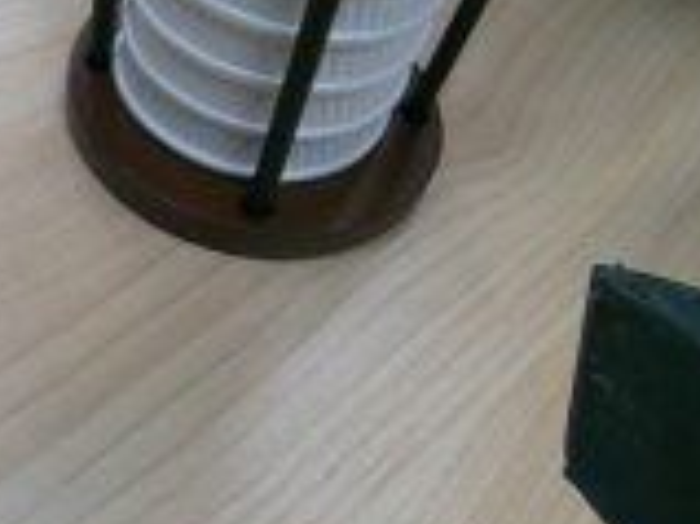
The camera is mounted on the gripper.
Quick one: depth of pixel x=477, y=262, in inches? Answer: Roughly 11 inches.
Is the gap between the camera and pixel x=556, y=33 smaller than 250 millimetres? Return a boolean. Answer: false
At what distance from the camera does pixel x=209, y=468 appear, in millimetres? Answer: About 208 millimetres.
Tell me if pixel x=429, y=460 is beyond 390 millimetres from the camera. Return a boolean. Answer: false
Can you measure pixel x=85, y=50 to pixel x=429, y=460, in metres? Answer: Best guess: 0.14 metres.
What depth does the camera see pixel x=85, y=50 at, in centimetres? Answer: Its depth is about 26 centimetres.
